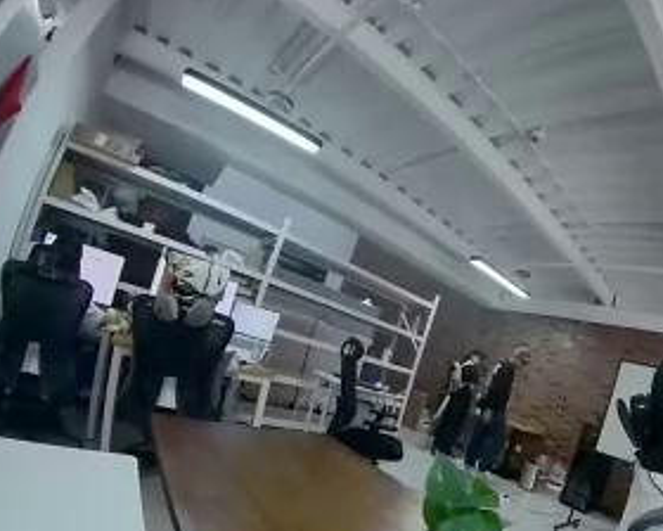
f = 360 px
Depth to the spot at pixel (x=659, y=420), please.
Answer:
41.7 in
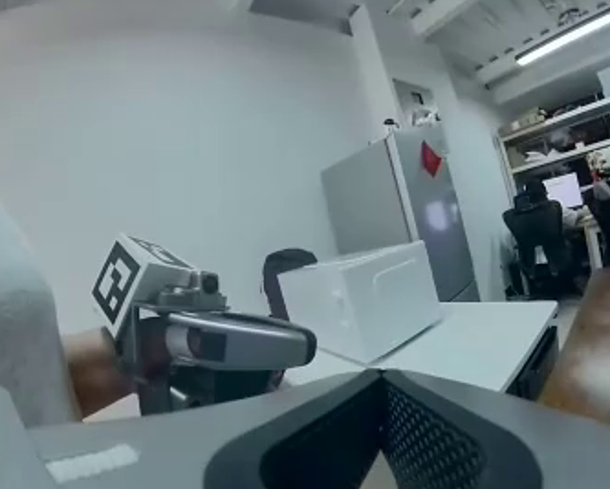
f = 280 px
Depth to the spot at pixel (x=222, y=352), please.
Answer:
7.1 in
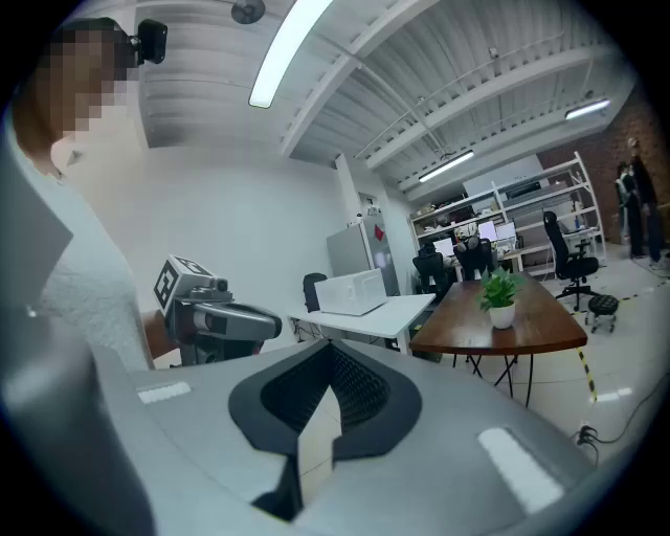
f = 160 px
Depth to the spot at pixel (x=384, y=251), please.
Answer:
68.8 in
